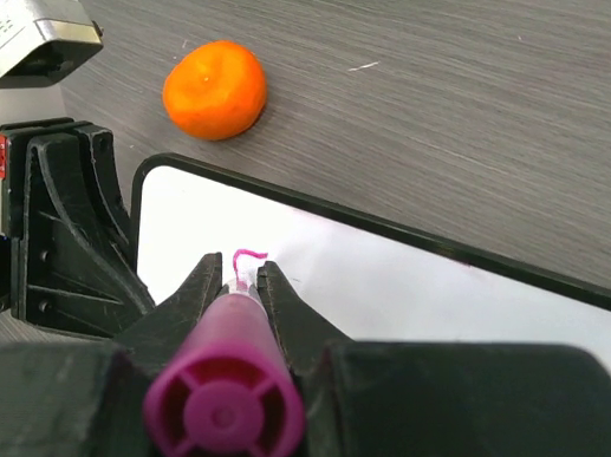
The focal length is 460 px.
estimated 3D distance, the orange at (215, 90) to the magenta marker at (223, 409):
32.0 cm
the orange camera depth:
35.1 cm
the orange width (real):
8.1 cm
